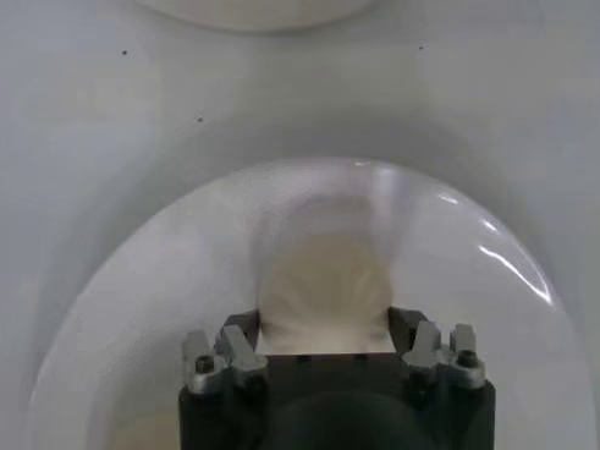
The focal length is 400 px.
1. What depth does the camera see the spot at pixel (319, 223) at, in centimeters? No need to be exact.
24
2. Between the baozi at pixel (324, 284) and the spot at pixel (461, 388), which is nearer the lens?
spot at pixel (461, 388)
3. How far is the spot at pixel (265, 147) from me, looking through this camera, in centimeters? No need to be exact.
26
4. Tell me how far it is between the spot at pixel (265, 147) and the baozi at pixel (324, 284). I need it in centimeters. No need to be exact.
9
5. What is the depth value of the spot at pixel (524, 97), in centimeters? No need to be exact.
28
